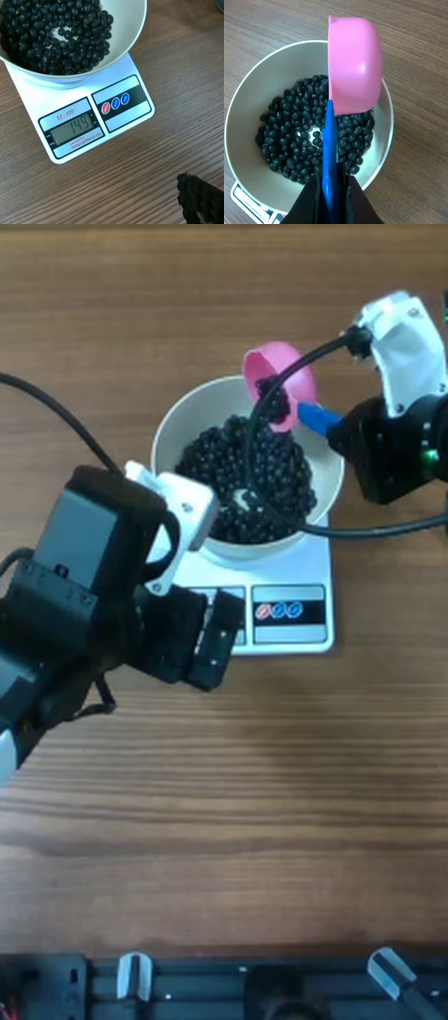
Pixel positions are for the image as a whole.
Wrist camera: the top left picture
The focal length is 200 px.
Prompt: How far must you still advance to be level with the display at (75, 128)?
Response: 149 mm along the approach axis.

Prompt: State the lateral offset of the display at (75, 128) with respect to the gripper tips.
Response: Just about 17 mm to the left.

